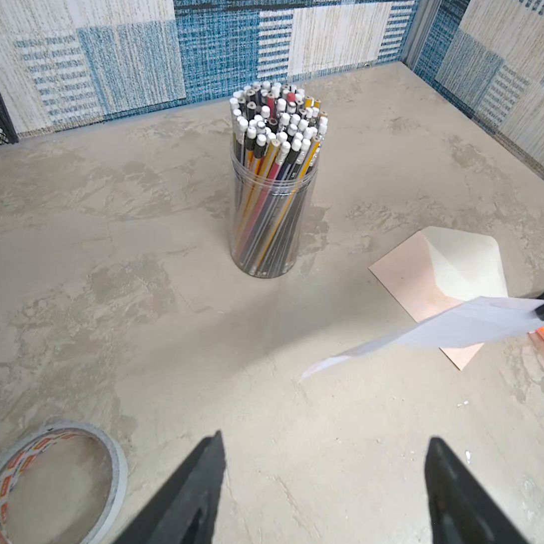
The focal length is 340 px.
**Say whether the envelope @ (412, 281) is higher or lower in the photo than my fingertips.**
higher

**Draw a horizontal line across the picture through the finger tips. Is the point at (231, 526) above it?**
no

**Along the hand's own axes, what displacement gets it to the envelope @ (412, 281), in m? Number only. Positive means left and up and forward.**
(-0.126, -0.134, 0.330)

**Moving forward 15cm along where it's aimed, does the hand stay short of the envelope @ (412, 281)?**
yes

